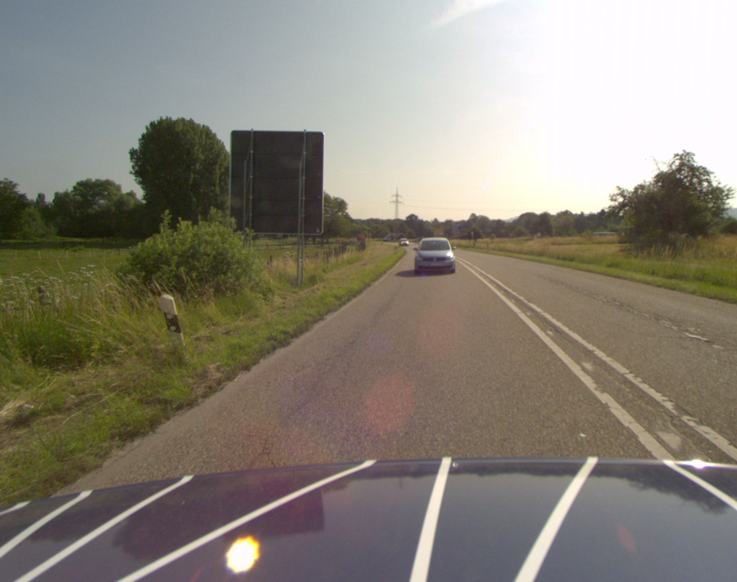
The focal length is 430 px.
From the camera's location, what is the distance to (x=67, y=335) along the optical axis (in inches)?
274

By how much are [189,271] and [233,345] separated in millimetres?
2994

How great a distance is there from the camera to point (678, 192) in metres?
28.1

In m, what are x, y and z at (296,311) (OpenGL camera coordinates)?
(-1.64, -0.45, -11.22)

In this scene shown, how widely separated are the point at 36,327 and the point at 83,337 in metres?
0.58

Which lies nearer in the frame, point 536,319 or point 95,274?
point 536,319

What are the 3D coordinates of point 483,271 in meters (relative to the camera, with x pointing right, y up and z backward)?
(5.42, 0.90, -19.32)

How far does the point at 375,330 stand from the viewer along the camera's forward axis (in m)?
8.35

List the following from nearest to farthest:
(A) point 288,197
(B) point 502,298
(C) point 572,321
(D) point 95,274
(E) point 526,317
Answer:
(C) point 572,321 → (E) point 526,317 → (B) point 502,298 → (A) point 288,197 → (D) point 95,274

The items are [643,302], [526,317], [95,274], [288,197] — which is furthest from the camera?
[95,274]

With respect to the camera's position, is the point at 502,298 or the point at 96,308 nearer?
the point at 96,308

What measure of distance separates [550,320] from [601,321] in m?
0.94

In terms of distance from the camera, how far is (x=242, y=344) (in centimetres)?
795

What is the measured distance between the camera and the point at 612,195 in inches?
1097

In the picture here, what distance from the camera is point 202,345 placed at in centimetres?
834

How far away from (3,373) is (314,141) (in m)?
10.5

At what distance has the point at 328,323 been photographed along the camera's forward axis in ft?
31.0

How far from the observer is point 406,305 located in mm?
11099

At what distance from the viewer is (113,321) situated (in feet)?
27.7

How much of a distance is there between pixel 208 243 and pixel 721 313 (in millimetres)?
11755

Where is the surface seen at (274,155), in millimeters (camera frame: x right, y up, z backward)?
(-2979, 4515, -14712)

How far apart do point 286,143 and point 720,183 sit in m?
28.6

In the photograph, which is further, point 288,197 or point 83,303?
point 288,197
